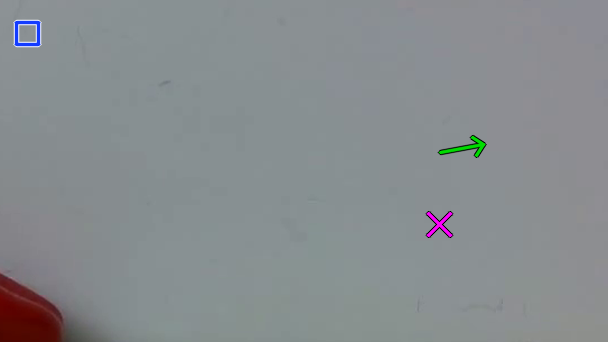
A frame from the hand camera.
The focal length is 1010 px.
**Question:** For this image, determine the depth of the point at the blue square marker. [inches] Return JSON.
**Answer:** {"value_in": 20.9}

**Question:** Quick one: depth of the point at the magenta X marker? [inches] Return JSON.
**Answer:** {"value_in": 23.0}

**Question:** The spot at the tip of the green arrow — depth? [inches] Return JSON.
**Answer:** {"value_in": 22.4}

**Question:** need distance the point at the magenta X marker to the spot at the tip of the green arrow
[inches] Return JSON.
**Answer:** {"value_in": 2.0}

